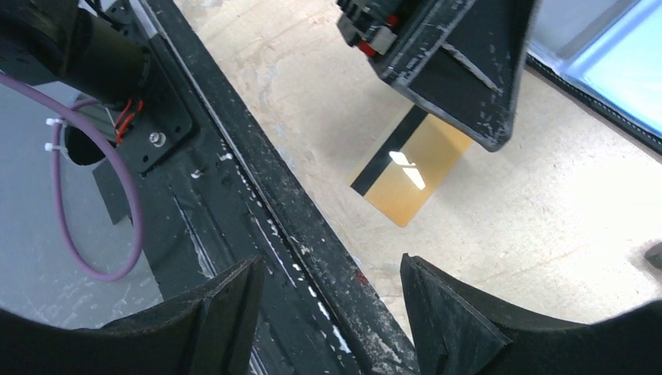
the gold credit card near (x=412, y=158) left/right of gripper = right
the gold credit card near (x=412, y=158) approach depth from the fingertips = 93 mm
